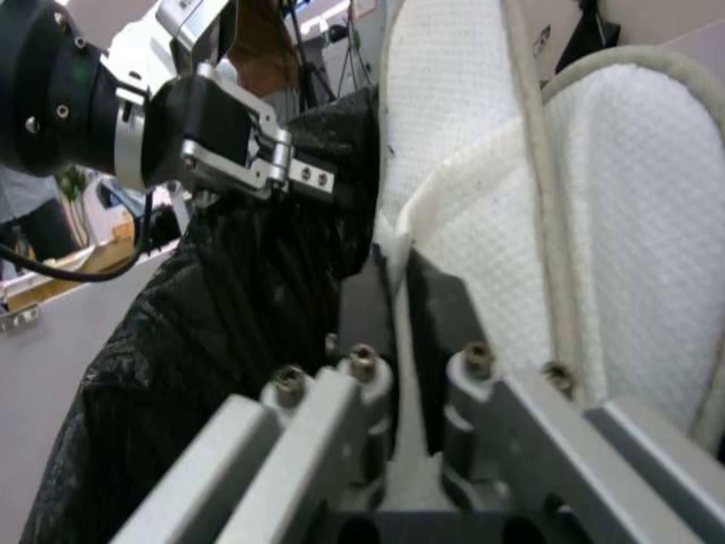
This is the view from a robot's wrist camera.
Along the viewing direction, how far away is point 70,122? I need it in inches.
7.0

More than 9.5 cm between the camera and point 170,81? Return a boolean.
True

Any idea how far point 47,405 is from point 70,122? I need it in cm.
44.2

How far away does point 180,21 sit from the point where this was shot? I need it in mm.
203

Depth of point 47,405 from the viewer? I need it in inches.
18.7

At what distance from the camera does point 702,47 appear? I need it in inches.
25.7

